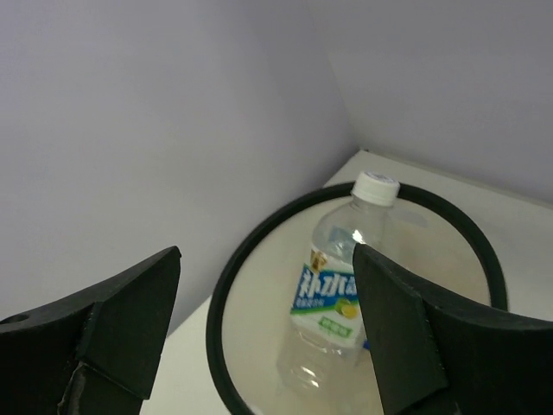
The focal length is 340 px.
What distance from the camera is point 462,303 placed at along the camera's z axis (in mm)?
84

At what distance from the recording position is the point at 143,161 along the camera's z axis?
0.49m

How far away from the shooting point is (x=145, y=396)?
113 mm

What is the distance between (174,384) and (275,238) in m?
0.36

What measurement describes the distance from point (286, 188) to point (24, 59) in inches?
16.92

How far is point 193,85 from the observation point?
1.614 ft

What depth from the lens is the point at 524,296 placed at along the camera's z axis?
1.278 ft

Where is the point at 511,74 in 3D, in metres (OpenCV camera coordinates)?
(0.263, -0.152, 0.380)

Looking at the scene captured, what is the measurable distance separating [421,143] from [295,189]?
0.24 m

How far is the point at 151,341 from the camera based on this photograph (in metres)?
0.12

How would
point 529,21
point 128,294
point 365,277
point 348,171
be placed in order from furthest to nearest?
point 348,171
point 529,21
point 365,277
point 128,294

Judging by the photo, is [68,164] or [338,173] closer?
[68,164]

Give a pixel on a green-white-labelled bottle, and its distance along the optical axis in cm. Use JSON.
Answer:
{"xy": [333, 294], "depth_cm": 25.1}

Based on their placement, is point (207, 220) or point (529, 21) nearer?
point (529, 21)

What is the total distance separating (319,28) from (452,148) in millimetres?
289

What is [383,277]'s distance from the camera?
111 millimetres

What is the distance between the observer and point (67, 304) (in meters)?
0.09

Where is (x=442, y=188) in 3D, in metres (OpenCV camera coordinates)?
(0.268, -0.036, 0.552)
